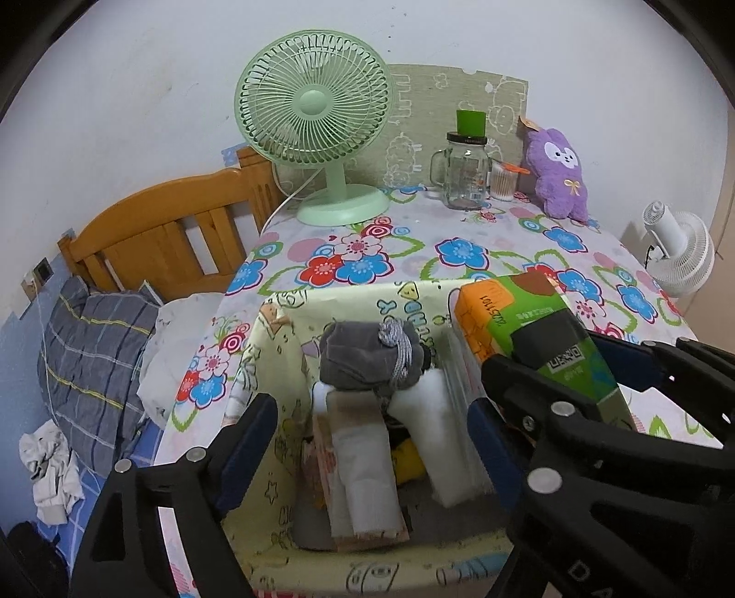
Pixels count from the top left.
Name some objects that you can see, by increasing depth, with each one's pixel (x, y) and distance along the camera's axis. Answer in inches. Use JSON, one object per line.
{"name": "white cloth", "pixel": [360, 441], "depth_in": 5.5}
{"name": "white cloth", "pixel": [425, 408], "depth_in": 6.2}
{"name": "green desk fan", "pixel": [308, 99], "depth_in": 10.4}
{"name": "glass mason jar", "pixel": [460, 169], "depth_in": 16.4}
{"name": "purple plush toy", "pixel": [562, 190], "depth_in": 16.5}
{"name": "white cloth", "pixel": [181, 324], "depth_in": 17.1}
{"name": "cotton swab container", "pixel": [503, 185], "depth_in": 19.2}
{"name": "wooden headboard", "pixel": [142, 236], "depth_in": 22.8}

